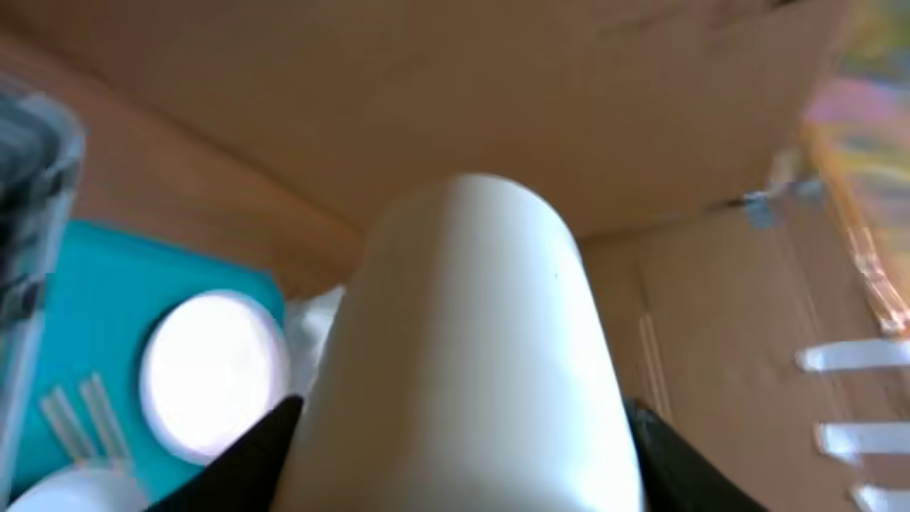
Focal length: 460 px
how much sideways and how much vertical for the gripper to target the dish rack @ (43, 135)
32.3 cm to the left and 0.0 cm up, roughly.

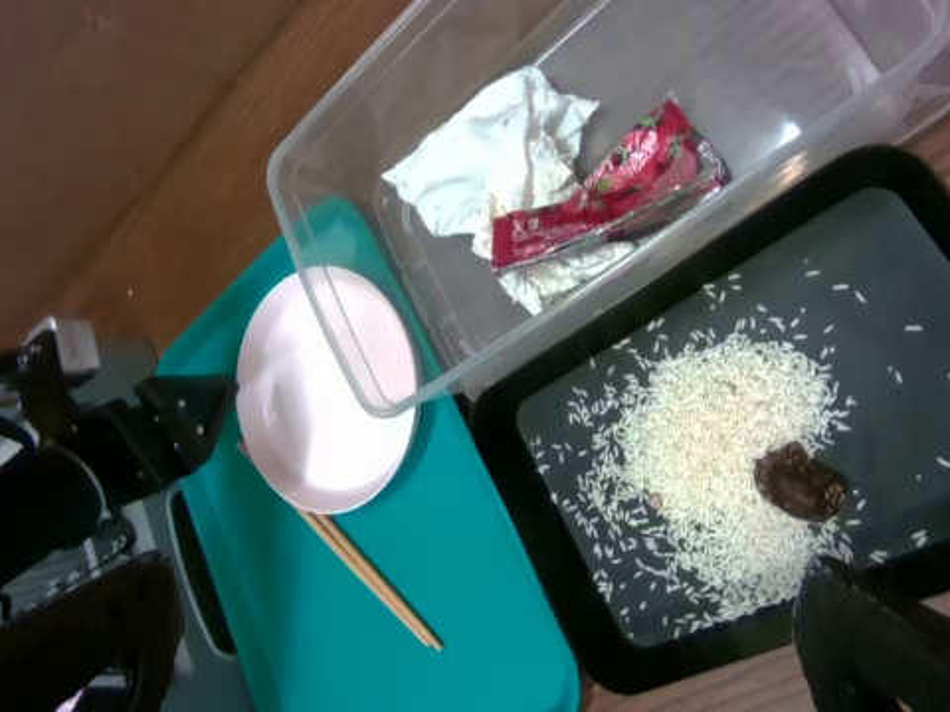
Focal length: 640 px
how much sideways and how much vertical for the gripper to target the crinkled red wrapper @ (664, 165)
9.6 cm to the right and 1.9 cm up, roughly.

